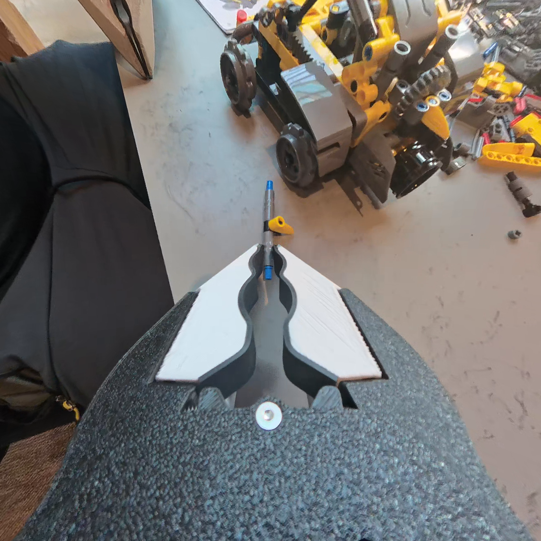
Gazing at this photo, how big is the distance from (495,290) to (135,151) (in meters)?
0.44

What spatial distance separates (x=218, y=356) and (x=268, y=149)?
16.8 cm

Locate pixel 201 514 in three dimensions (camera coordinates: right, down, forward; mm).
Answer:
(-12, 41, 38)

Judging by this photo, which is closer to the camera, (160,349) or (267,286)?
(160,349)

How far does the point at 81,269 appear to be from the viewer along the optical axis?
0.23m

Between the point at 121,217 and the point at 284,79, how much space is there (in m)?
0.24

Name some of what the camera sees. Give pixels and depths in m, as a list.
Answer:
- grey axle (268, 210): 0.158 m
- dark clothing (73, 175): 0.268 m
- table (410, 322): 0.155 m
- wooden beam (17, 38): 0.660 m
- vehicle (351, 88): 0.127 m
- small yellow connector (279, 225): 0.148 m

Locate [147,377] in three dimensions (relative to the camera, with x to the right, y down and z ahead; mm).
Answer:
(-34, 30, 63)

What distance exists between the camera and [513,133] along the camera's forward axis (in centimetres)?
20.0

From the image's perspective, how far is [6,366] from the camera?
199 millimetres

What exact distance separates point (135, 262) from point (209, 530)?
25.5 cm

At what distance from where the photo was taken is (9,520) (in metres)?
0.63

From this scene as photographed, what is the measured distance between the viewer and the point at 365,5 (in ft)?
0.34

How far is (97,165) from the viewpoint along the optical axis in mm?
290

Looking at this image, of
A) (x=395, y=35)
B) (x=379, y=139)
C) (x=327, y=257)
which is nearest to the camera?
(x=395, y=35)

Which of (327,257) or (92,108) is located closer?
(327,257)

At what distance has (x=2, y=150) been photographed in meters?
0.22

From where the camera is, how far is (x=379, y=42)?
10.6 centimetres
